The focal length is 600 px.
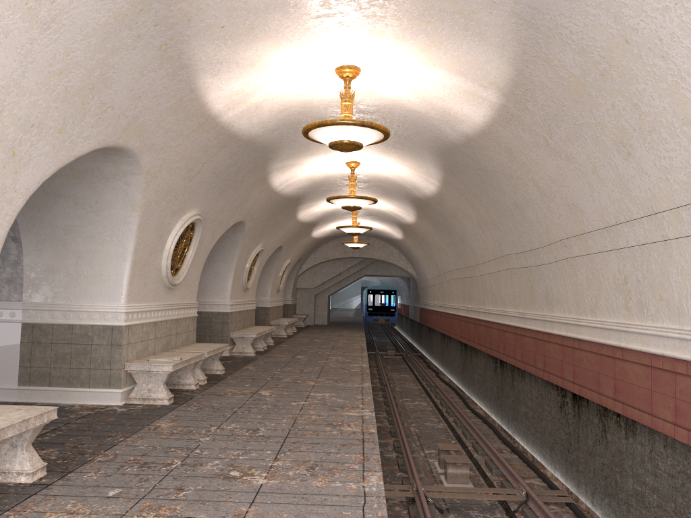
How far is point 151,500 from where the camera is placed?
13.3 feet

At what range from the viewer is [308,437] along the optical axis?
5.95 meters

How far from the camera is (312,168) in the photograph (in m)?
11.7

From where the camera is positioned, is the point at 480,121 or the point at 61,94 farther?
the point at 480,121

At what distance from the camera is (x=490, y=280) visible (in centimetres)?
1189

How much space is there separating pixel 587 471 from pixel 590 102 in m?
4.47

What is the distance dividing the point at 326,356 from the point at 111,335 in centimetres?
695

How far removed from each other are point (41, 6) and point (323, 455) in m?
4.06

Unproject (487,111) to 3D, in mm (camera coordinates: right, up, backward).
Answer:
(1618, 1679, -6815)

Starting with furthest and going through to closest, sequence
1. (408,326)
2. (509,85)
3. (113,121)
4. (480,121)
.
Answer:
1. (408,326)
2. (480,121)
3. (509,85)
4. (113,121)

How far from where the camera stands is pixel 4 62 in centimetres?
392

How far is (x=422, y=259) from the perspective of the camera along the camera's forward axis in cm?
2139

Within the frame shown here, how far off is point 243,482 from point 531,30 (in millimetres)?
4204

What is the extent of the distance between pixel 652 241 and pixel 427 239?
12235mm

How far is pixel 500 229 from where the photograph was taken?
32.6 feet

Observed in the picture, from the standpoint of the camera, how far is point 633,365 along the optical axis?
5807 millimetres

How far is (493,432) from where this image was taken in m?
11.0

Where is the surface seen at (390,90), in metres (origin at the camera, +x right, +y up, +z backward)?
(0.56, 2.09, -7.43)

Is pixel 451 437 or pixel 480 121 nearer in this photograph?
pixel 480 121

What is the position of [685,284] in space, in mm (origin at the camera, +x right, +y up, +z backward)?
(2747, -204, -4829)

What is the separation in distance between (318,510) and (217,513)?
655 millimetres

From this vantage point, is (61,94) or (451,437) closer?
(61,94)

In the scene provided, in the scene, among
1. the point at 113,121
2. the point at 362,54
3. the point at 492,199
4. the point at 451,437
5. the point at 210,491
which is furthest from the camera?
the point at 451,437
